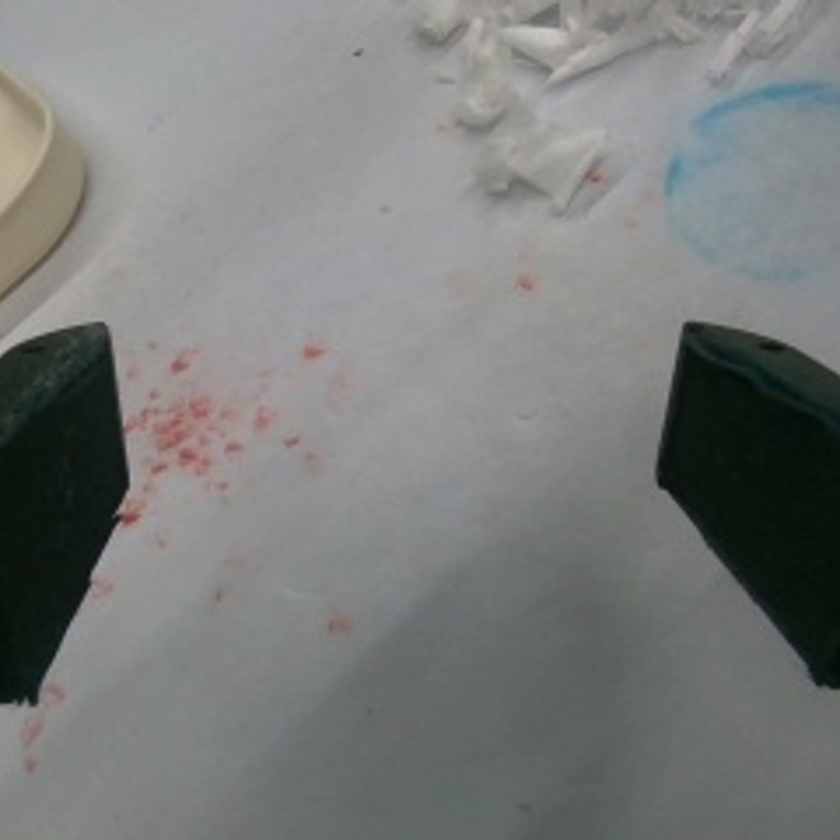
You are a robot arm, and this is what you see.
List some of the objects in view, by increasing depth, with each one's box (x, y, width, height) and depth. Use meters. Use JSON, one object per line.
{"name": "crumpled white paper piece", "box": [472, 108, 134, 106], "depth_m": 0.156}
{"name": "crumpled white paper piece", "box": [497, 24, 84, 46], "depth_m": 0.179}
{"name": "crumpled white paper piece", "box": [455, 21, 63, 109], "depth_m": 0.180}

